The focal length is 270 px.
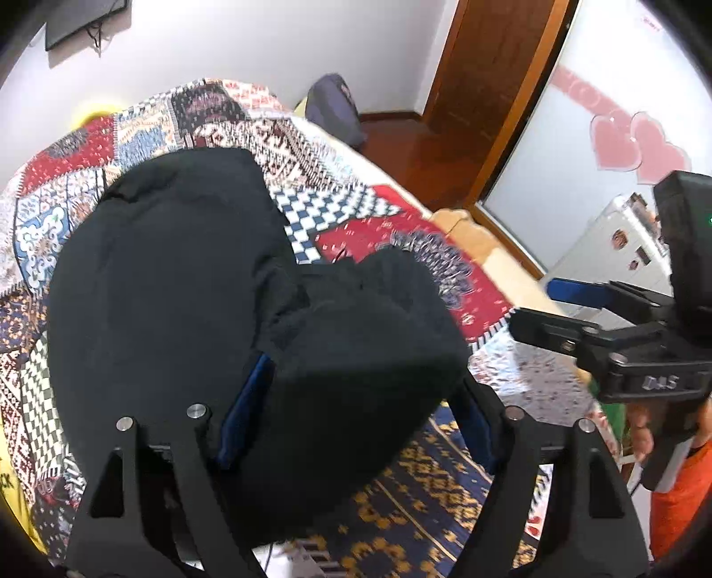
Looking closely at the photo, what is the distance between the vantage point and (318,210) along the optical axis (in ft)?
1.099

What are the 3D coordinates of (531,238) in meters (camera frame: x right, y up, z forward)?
(0.749, 0.207, 0.994)

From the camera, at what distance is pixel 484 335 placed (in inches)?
10.54

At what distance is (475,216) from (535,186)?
1.074 feet

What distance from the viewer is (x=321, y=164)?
0.435 meters

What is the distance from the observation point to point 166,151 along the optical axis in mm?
332

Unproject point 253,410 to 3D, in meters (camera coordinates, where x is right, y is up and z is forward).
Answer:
(-0.037, -0.045, 0.087)

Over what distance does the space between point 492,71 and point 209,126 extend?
166.8 centimetres

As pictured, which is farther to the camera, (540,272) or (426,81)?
(426,81)

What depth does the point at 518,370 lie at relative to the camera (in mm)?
245

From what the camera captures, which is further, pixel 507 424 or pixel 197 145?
pixel 197 145

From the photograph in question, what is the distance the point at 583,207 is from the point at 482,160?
968 mm

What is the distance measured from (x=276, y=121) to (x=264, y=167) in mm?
135

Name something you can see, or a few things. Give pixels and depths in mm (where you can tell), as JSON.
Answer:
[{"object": "patchwork bedspread", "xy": [413, 231], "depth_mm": 338}, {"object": "large black garment", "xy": [169, 276]}]

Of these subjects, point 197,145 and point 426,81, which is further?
point 426,81

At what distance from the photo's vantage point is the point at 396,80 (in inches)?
57.49

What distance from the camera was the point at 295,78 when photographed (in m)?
1.114

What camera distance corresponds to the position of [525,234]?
3.303 ft
